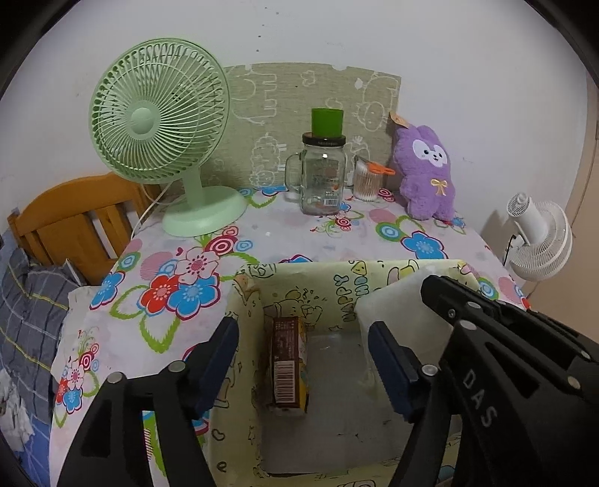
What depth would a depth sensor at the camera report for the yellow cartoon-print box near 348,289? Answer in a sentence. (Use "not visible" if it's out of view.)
From where the picture was taken, the yellow cartoon-print box near 348,289 is about 17.4 centimeters away.
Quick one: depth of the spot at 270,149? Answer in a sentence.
Looking through the camera, the spot at 270,149 is about 45.2 centimeters away.
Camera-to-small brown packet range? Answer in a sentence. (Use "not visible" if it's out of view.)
Seen from the camera, the small brown packet lies at a depth of 14.8 centimeters.
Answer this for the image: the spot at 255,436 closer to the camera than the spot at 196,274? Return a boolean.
True
